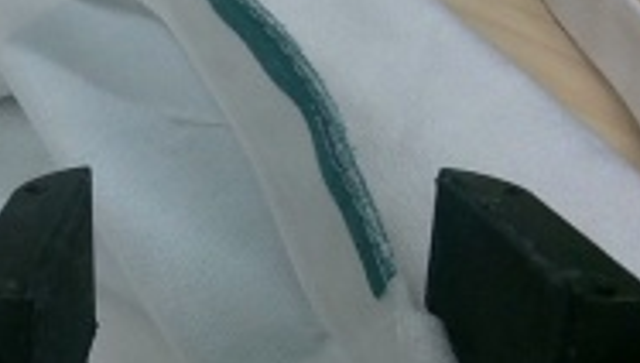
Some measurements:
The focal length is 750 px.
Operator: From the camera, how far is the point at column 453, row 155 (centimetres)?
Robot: 15.0 centimetres.
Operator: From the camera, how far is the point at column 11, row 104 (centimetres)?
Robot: 20.8 centimetres.
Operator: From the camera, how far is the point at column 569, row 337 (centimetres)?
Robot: 7.5 centimetres.
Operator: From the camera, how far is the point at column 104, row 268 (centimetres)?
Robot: 18.9 centimetres.
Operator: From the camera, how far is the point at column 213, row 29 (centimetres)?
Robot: 13.5 centimetres.
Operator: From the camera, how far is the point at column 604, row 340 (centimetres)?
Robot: 7.5 centimetres.
